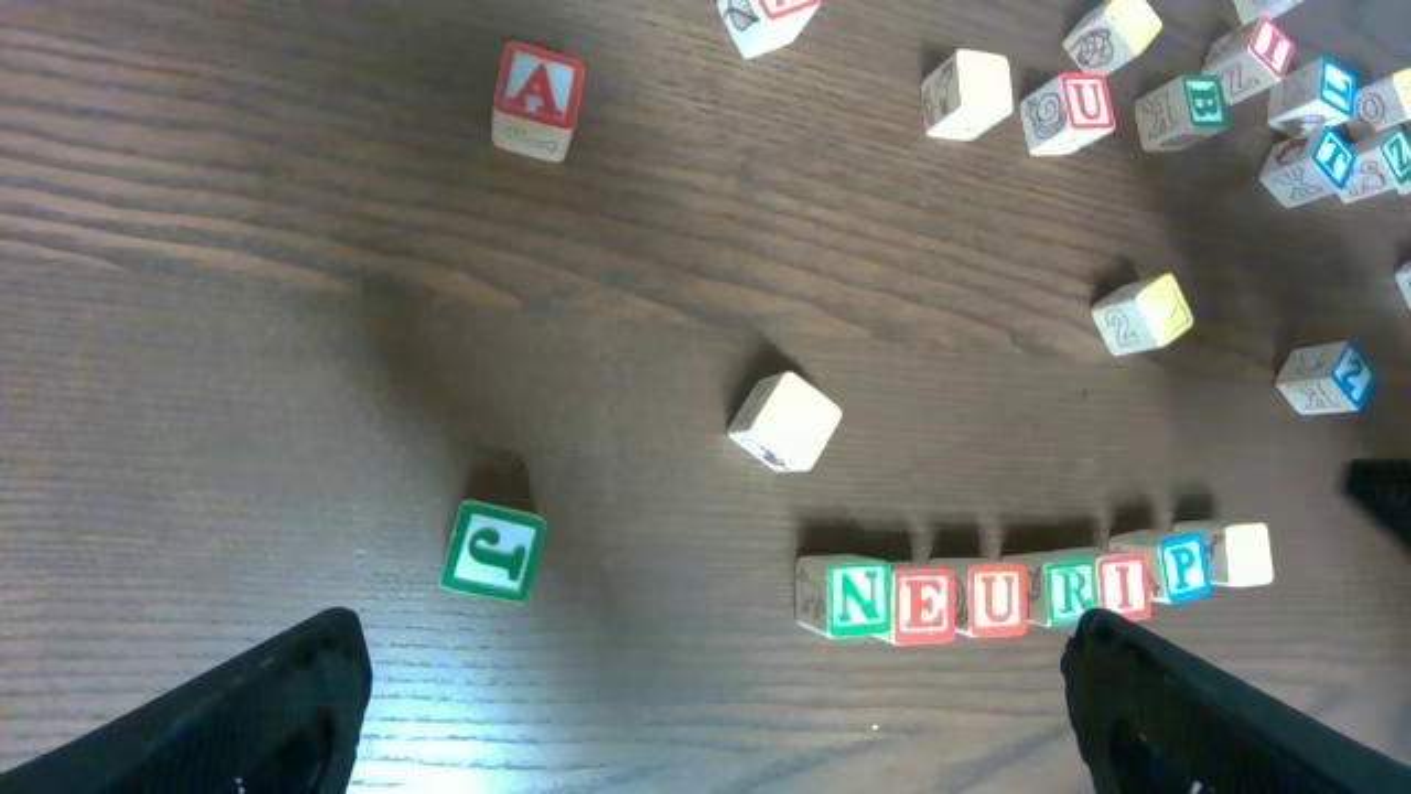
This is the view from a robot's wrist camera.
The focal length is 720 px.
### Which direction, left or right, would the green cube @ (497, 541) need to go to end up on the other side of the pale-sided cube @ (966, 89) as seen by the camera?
Right

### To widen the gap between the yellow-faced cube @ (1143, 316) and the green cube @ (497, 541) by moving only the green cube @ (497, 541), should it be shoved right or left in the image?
Left

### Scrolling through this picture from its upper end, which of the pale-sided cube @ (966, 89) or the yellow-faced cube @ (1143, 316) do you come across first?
The pale-sided cube

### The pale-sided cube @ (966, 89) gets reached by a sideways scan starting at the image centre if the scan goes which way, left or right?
Right

